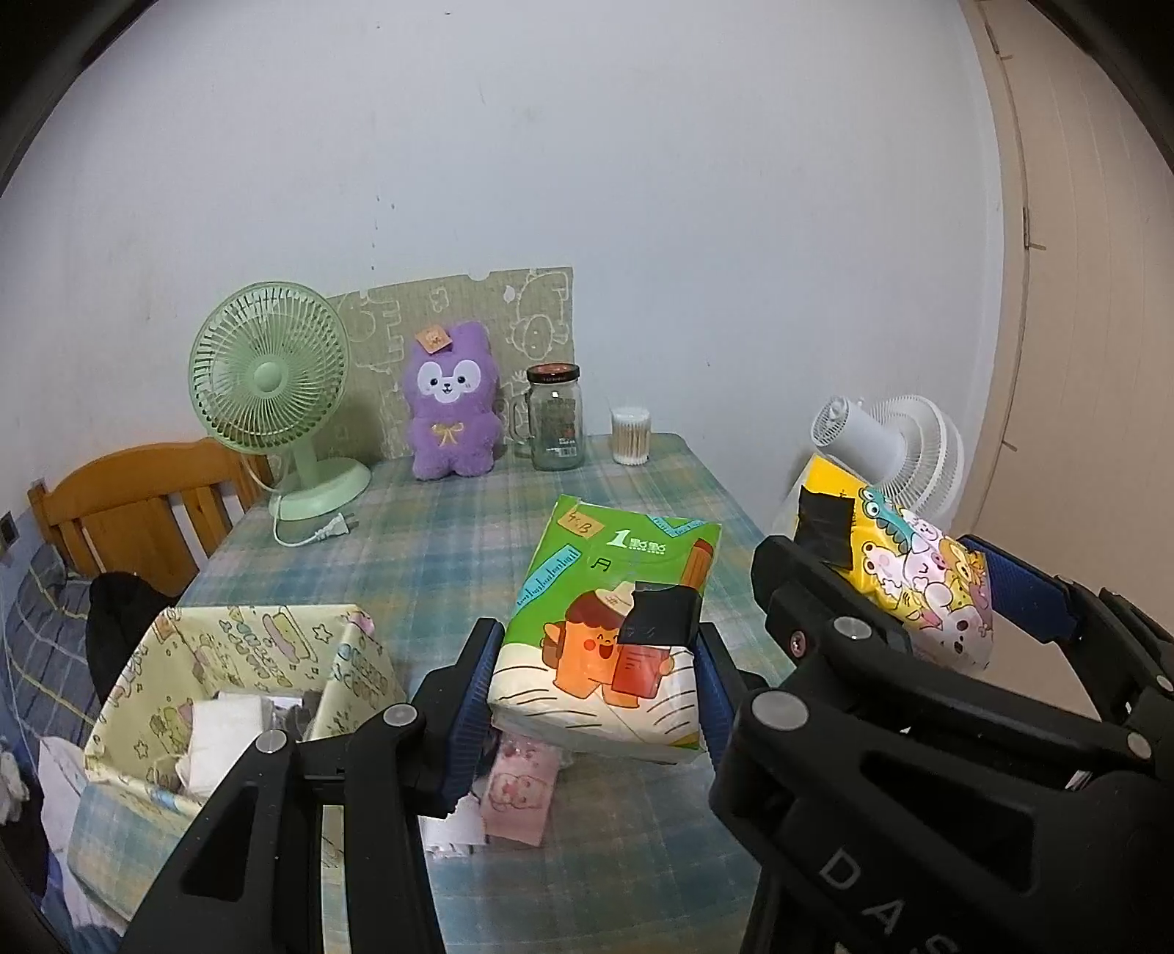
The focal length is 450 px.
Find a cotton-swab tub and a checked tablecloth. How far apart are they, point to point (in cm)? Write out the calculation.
Cotton-swab tub: pixel (632, 435), depth ≈ 62.2 cm
Checked tablecloth: pixel (441, 558), depth ≈ 45.5 cm
Gap in the image plane ≈ 26.5 cm
Depth gap = 62.2 - 45.5 = 16.7 cm
Straight-line distance = √(gap in the image plane² + depth gap²) = √(26.5² + 16.7²) = 31.3 cm
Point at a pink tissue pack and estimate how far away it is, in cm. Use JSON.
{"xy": [518, 797], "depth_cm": 22.7}
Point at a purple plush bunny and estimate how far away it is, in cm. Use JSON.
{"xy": [452, 404], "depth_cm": 58.1}
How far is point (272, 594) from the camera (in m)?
0.397
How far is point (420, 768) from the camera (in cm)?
6.7
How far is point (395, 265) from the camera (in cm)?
54.9
